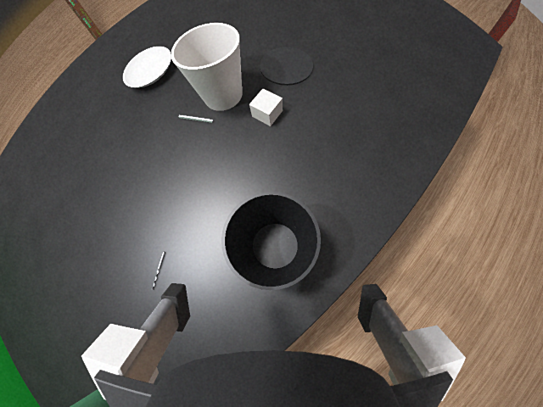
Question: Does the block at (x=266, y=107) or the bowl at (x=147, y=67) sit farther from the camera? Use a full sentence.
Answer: Of the block at (x=266, y=107) and the bowl at (x=147, y=67), the one with the larger depth is the bowl.

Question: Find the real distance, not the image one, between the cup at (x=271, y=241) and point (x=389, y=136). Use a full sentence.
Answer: The segment joining the cup at (x=271, y=241) and point (x=389, y=136) has a length of 8.8 inches.

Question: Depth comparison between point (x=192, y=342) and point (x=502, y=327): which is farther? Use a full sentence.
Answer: As for point (x=192, y=342) and point (x=502, y=327), the farther away is point (x=502, y=327).

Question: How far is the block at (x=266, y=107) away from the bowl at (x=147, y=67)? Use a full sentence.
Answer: The real-world distance between the block at (x=266, y=107) and the bowl at (x=147, y=67) is approximately 10.5 inches.

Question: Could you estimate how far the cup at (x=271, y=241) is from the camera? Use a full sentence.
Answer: The camera is separated from the cup at (x=271, y=241) by 12.2 inches.

